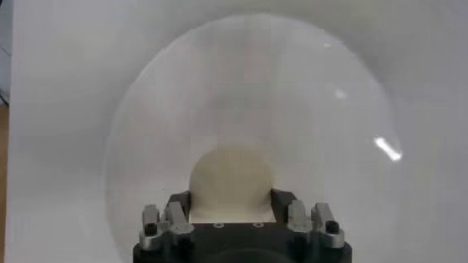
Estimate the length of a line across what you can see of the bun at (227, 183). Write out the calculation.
Actual size ≈ 7.0 cm
Edges: (190, 183), (272, 183)
Size in the image = 272 − 190 = 82 px
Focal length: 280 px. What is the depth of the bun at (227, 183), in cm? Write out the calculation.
Distance from the camera = focal length × actual size ÷ size in the image = 280 × 7.0 ÷ 82 = 23.9 cm
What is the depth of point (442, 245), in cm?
35.3
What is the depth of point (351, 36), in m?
0.315
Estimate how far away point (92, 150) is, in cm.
25.7
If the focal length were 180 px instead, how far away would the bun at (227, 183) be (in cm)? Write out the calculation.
Distance from the camera = focal length × actual size ÷ size in the image = 180 × 7.0 ÷ 82 = 15.4 cm
